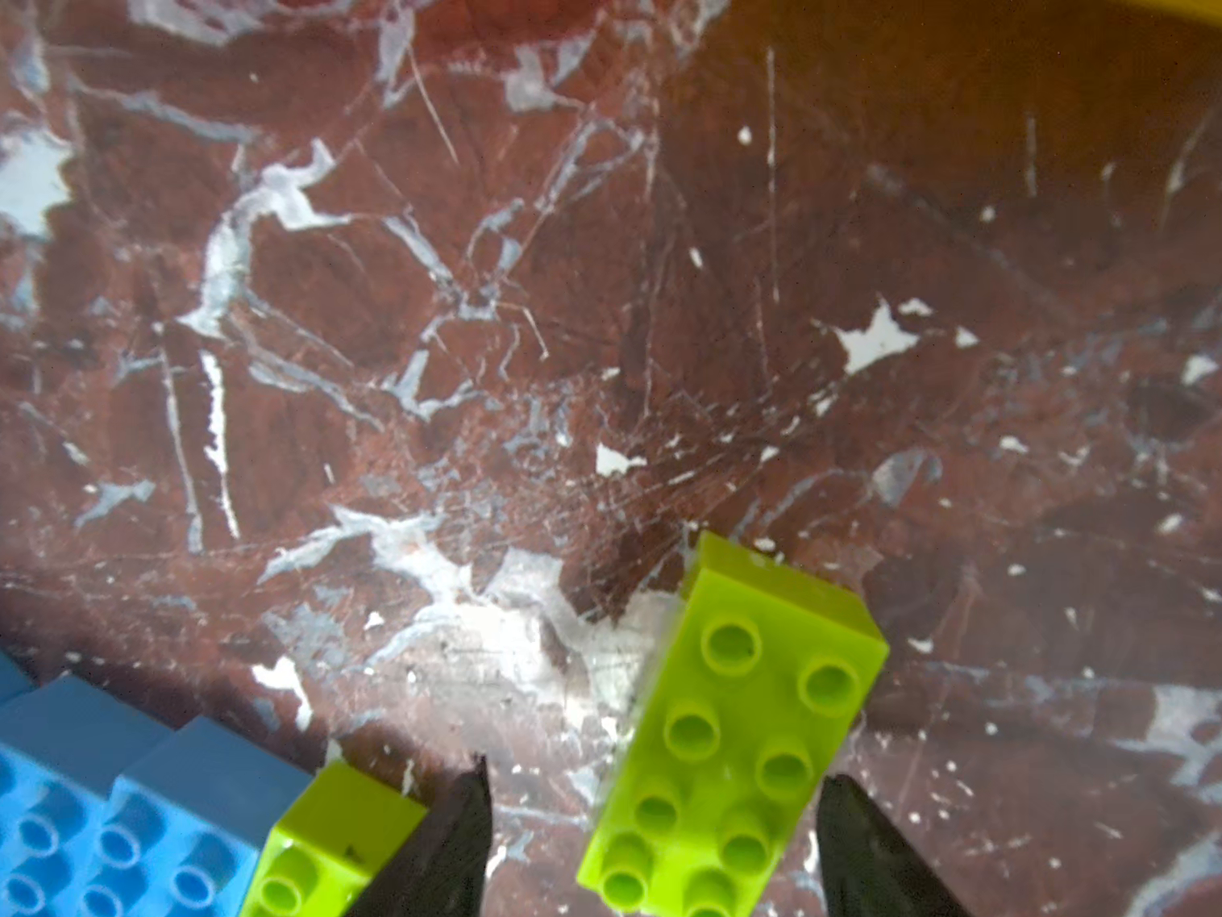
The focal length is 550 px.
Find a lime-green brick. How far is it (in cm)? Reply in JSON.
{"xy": [772, 663], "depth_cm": 8.6}
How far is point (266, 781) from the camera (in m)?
0.12
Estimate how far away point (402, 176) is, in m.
0.09
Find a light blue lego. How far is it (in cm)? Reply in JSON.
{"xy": [197, 804], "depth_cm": 11.2}
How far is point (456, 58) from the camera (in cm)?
8.9
